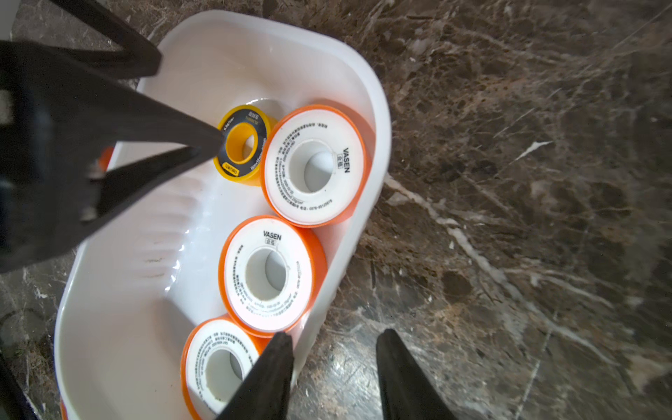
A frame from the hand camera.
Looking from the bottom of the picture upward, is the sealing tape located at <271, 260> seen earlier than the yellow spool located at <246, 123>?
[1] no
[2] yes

2

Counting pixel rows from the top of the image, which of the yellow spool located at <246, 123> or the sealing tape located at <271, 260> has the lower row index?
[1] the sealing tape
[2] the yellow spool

2

